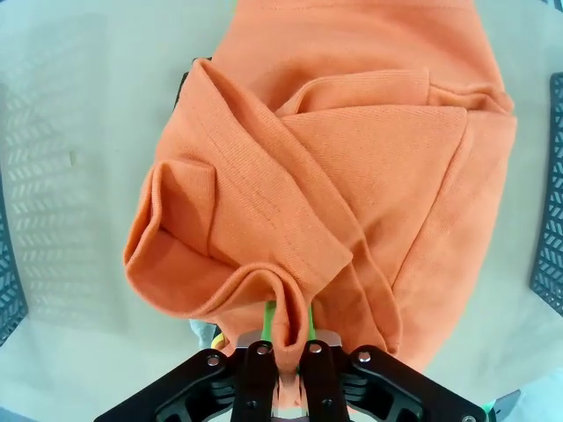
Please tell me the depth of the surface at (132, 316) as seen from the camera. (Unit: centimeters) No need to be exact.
The depth is 28 cm.
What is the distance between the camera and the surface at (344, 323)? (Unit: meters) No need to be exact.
Roughly 0.13 m from the viewpoint.
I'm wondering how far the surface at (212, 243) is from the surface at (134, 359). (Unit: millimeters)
The distance is about 267 mm.
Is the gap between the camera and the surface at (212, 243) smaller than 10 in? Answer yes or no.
Yes.
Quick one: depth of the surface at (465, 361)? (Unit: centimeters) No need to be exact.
Roughly 34 cm.
